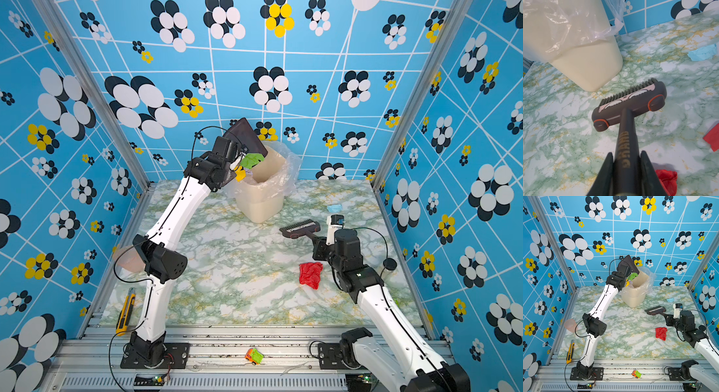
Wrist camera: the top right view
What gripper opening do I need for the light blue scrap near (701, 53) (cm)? My estimate is 3.7 cm.
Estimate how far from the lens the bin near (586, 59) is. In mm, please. Depth: 288 mm.
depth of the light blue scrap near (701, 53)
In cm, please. 30.5 cm, roughly.
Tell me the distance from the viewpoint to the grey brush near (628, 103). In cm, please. Estimated at 15.6 cm.
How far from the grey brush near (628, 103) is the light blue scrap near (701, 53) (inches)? 11.1 in
